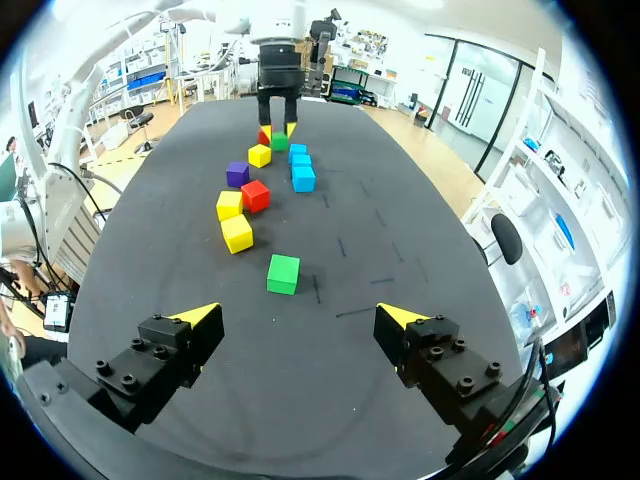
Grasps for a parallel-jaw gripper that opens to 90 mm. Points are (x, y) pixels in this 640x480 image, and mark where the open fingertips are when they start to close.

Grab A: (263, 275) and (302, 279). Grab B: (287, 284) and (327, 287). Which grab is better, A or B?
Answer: A

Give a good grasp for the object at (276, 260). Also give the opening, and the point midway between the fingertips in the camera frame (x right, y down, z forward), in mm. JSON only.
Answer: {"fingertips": [[260, 275], [306, 283]], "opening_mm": 51, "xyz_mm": [-26, 51, 228]}

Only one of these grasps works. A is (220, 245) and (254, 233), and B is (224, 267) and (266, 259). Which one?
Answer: A

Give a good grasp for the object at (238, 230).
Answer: [[218, 246], [257, 232]]

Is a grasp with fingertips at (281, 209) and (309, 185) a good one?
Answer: No

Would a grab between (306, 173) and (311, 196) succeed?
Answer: Yes

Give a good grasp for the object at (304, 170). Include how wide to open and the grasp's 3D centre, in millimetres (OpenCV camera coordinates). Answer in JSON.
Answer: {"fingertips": [[286, 184], [318, 183]], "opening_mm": 53, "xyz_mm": [-7, -82, 342]}

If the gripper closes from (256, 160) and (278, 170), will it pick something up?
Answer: No

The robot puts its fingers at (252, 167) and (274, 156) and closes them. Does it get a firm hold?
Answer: Yes

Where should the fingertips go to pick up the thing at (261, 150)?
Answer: [[252, 167], [274, 156]]

